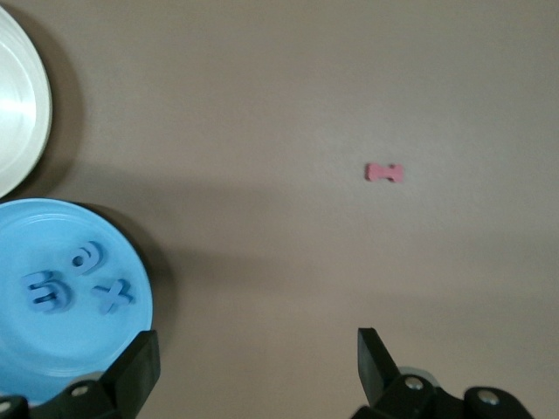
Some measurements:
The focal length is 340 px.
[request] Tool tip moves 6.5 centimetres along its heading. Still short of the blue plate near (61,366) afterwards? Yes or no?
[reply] Yes.
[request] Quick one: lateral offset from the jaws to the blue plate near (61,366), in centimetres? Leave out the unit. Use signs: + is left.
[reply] 19.6
